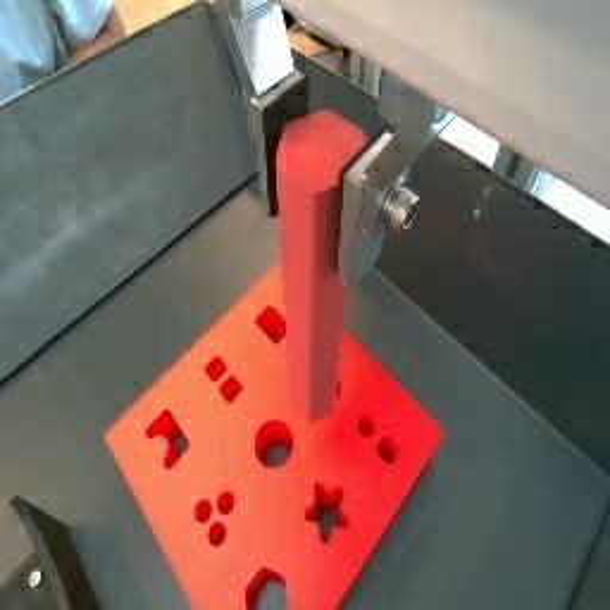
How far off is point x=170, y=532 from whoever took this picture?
That's 31.2cm.

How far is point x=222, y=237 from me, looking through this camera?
53.6cm or so.

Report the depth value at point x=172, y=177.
53.0cm.

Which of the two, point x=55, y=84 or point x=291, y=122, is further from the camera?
Point x=55, y=84, by depth.

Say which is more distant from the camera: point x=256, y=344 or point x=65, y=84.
The farther one is point x=65, y=84.

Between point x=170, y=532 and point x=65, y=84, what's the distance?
Around 42.7cm, point to point.

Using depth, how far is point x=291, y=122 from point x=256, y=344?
Just about 27.3cm.

